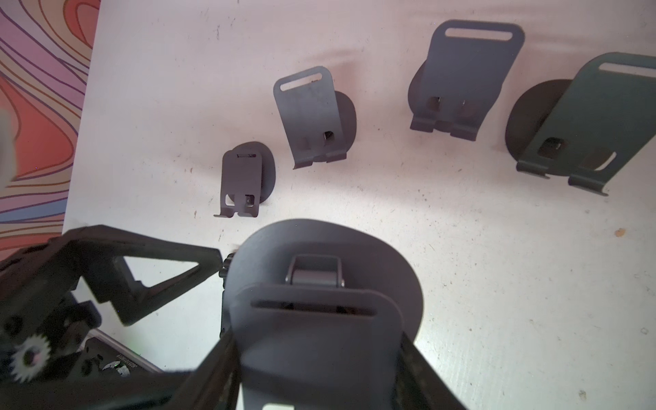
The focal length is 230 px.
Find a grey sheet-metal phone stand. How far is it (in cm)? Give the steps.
Location: (454, 90)
Edge pixels: (426, 59), (499, 93)
Size in the image = sqrt((499 - 426)**2 + (93 - 59)**2) = 81 px
Actual size ~ 6.4 cm
Distance = focal length * actual size / size in the image = 230 * 6.4 / 81 = 18.2 cm
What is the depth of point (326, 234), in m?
0.09
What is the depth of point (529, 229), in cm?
22.2
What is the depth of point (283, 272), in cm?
8.9
